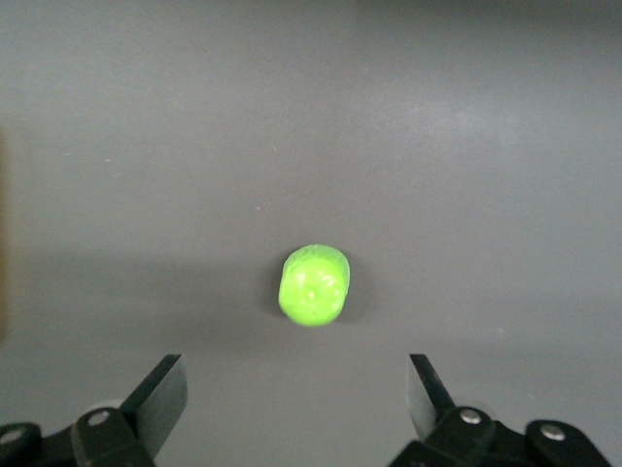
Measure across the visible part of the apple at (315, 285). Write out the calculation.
Physical size ~ 6.1 cm
Edges: (281, 279), (347, 292)
Apparent size = sqrt((347 - 281)**2 + (292 - 279)**2) = 67 px
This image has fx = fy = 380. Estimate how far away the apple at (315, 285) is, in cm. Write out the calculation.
Depth = focal length * physical size / apparent size = 380 * 6.1 / 67 = 34.6 cm
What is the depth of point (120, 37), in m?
0.370
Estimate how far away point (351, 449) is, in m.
0.434
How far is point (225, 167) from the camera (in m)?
0.388
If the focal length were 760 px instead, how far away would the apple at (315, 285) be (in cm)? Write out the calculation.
Depth = focal length * physical size / apparent size = 760 * 6.1 / 67 = 69.2 cm
